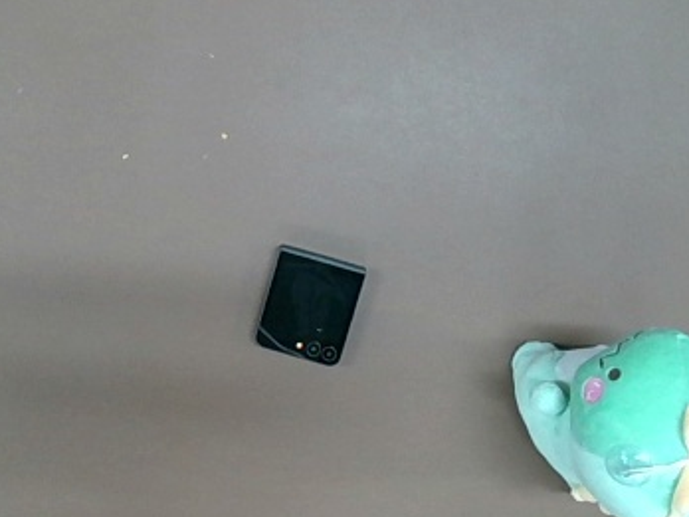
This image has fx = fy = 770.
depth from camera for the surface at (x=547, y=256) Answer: 62.3 centimetres
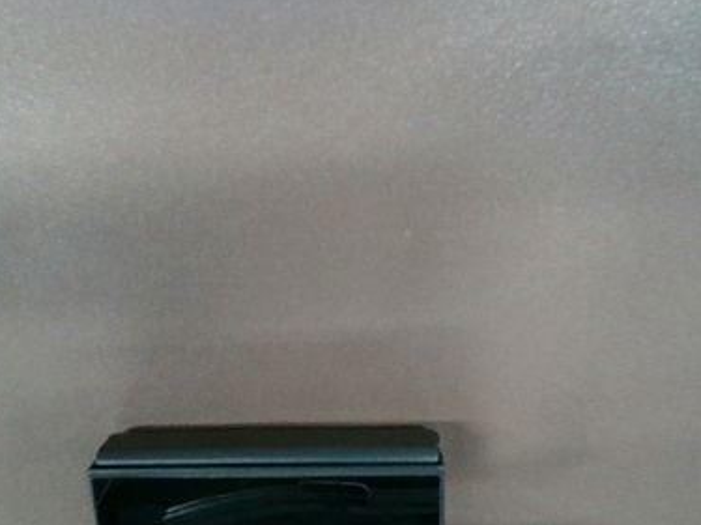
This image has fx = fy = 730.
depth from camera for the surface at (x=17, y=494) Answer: 16.0 centimetres
